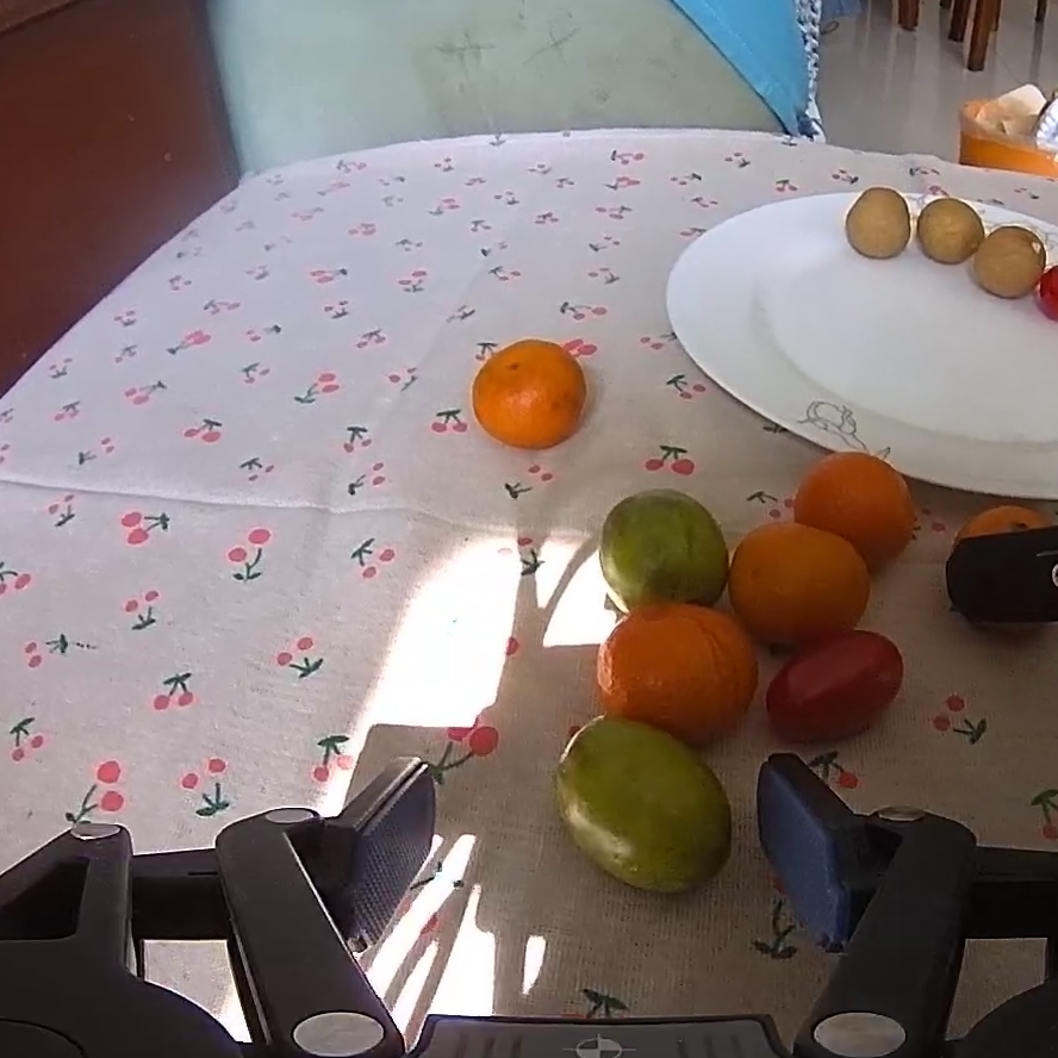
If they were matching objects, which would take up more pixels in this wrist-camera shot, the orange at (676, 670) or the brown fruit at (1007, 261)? The orange.
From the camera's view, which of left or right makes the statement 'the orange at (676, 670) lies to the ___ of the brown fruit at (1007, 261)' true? Left.
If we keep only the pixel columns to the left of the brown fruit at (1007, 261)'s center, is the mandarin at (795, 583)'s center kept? Yes.
